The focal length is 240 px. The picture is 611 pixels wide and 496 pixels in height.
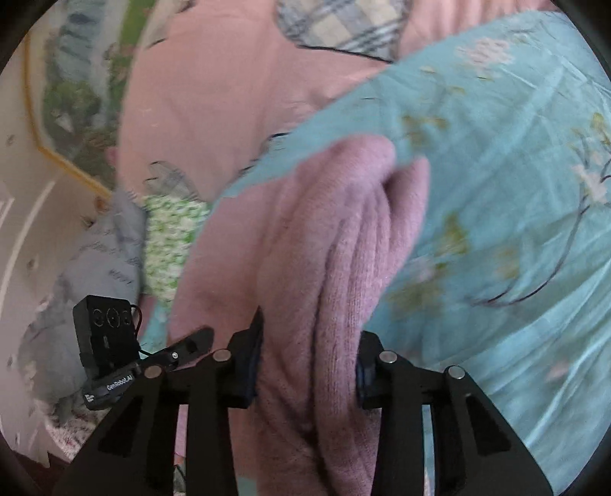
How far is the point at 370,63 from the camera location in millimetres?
235

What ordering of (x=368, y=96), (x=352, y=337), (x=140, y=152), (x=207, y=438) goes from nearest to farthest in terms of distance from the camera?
1. (x=207, y=438)
2. (x=352, y=337)
3. (x=368, y=96)
4. (x=140, y=152)

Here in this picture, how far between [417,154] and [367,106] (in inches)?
4.27

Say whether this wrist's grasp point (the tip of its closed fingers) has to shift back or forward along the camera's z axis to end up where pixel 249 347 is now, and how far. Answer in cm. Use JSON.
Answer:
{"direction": "back", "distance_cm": 4.7}

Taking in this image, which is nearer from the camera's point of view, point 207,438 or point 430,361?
point 207,438

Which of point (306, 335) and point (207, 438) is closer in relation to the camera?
point (207, 438)

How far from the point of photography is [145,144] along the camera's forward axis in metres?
0.428

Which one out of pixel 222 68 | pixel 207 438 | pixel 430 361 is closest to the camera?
pixel 207 438

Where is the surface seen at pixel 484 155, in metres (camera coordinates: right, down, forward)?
(0.126, -0.069, 0.117)

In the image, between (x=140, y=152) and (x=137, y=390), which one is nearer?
(x=137, y=390)

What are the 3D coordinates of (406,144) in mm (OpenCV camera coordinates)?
(92, -97, 180)

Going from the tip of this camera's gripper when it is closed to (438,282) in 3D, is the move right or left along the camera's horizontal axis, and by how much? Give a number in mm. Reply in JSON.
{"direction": "right", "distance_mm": 86}

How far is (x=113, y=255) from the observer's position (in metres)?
0.588

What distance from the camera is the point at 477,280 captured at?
0.112 metres

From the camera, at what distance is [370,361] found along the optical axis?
7.6cm

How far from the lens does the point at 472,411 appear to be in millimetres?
47

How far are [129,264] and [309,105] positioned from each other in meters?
0.690

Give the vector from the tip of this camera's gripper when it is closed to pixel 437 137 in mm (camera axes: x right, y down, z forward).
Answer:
(108, -131, 23)

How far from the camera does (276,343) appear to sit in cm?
8.5

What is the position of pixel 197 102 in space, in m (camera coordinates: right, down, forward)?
(-0.183, -0.263, 0.316)

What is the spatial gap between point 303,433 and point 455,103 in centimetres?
24.5

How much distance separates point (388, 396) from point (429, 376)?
0.019m

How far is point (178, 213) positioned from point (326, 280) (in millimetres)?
660

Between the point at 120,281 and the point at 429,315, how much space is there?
801 millimetres

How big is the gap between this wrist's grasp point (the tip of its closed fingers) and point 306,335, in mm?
49

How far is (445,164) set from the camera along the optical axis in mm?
145

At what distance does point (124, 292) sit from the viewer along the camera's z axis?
1.915 ft
